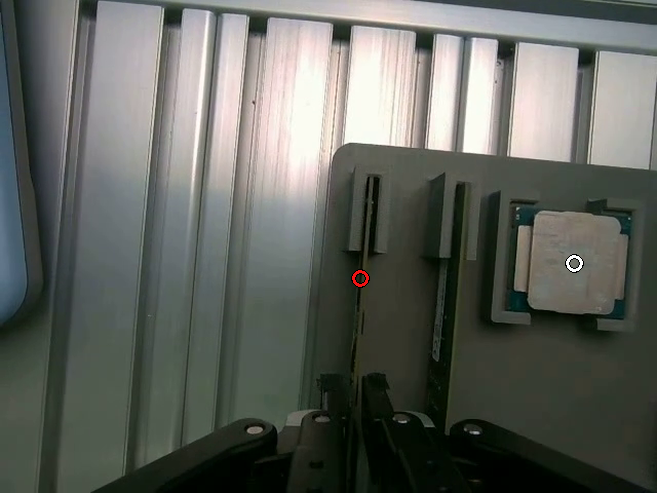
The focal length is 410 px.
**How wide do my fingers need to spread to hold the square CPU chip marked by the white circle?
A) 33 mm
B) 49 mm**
B

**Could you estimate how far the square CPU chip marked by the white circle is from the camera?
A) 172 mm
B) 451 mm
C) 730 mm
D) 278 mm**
A

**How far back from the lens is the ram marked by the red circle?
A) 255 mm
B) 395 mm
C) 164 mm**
C

